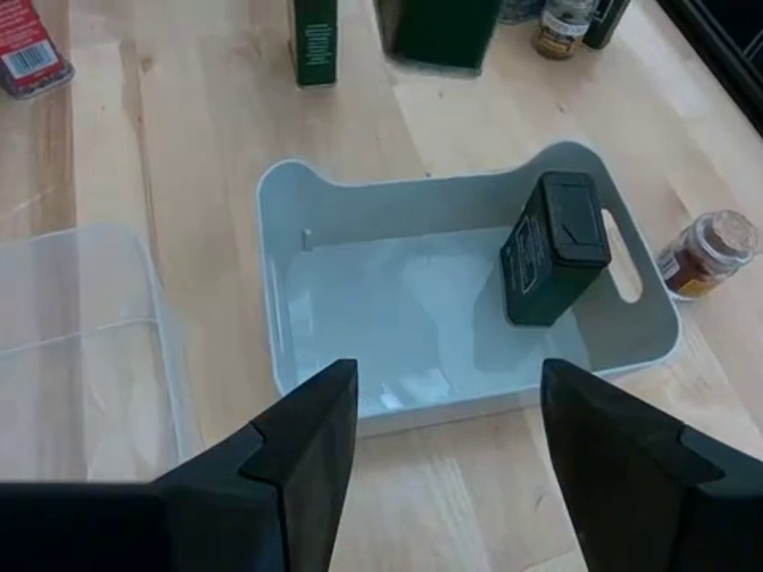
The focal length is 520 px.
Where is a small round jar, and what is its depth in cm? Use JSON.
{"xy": [712, 247], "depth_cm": 30.9}
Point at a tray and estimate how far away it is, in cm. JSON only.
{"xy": [382, 248], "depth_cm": 34.1}
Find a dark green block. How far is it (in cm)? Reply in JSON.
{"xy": [553, 253], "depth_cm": 25.9}
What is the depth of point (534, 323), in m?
0.323
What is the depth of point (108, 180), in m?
0.342
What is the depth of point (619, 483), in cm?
7.4
